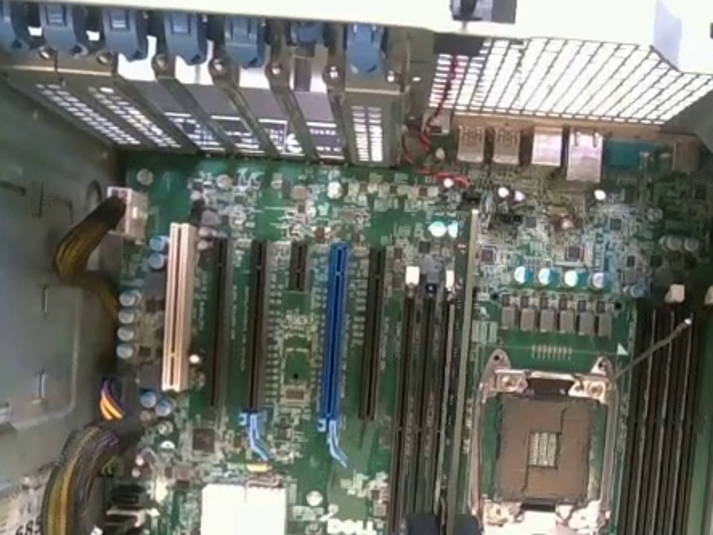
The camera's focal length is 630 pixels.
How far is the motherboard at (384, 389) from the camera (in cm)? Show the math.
Physical size ≈ 31.1 cm
Edges: (115, 397), (712, 380)
Size in the image = √((712 − 115)² + (397 − 380)²) = 597 px
Distance = focal length × physical size / size in the image = 630 × 31.1 / 597 = 32.8 cm
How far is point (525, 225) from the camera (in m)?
0.33
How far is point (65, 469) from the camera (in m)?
0.25
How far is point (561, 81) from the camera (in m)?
0.24
